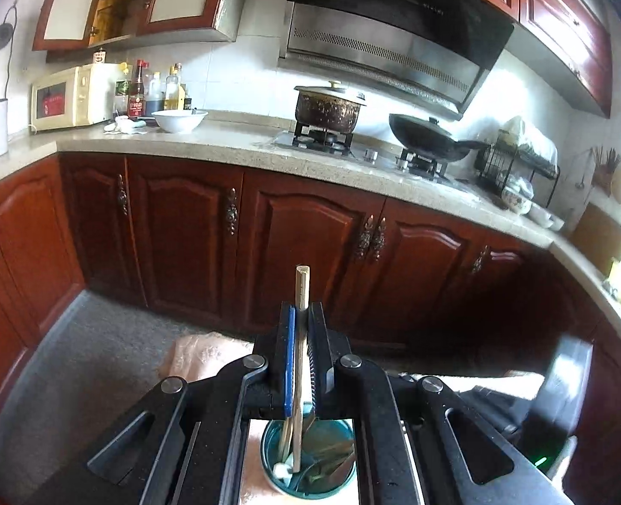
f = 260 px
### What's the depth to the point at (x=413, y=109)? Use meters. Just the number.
1.048

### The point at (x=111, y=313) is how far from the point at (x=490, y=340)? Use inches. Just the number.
73.1

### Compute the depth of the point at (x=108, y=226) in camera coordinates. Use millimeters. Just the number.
767

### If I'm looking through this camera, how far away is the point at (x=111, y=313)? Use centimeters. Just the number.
96.5

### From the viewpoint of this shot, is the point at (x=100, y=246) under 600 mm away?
no

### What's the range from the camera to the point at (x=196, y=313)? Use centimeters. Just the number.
98.2

